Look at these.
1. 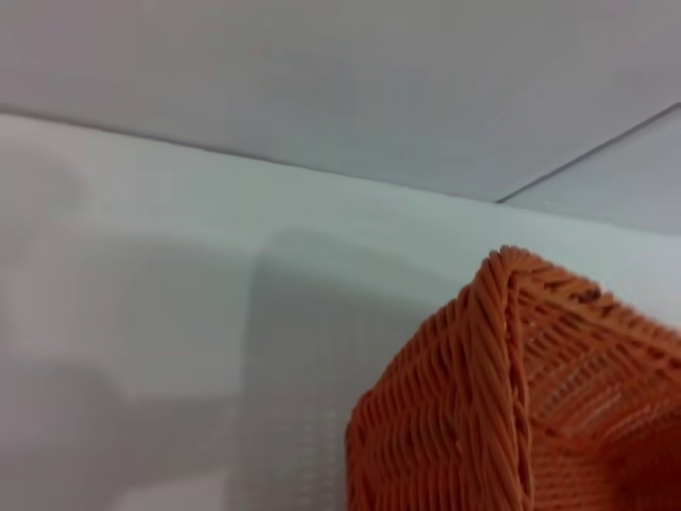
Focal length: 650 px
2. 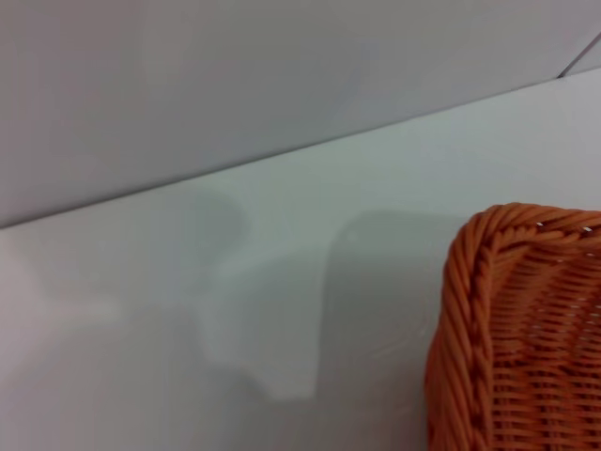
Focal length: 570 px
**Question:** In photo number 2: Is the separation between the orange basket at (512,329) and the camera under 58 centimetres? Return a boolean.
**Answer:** True

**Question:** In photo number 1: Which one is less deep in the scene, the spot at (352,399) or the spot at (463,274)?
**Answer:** The spot at (352,399)

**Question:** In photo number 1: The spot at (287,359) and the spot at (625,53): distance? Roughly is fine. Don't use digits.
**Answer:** Twenty-one centimetres

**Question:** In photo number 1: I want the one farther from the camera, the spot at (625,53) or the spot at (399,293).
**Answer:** The spot at (399,293)

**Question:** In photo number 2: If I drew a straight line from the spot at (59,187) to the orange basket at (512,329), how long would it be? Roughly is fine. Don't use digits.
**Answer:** Twenty-one centimetres

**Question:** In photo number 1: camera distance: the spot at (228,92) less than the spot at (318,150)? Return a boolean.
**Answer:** True

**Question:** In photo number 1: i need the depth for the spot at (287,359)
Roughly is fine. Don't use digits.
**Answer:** Thirty-one centimetres

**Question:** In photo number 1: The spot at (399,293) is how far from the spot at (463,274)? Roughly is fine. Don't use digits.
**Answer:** Five centimetres

